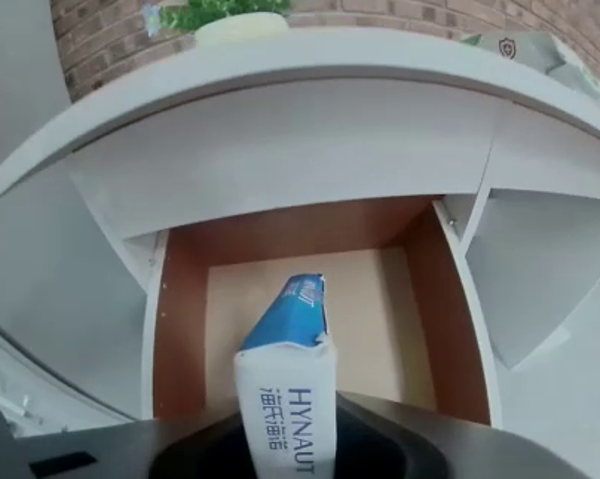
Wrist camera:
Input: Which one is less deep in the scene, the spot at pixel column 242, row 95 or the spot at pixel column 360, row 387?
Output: the spot at pixel column 242, row 95
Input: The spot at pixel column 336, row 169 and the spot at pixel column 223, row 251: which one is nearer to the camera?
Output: the spot at pixel column 336, row 169
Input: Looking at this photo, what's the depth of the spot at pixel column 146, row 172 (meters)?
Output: ~0.132 m
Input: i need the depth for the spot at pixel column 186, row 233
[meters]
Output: ~0.244 m
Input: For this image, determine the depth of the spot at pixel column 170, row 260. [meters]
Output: ~0.212 m
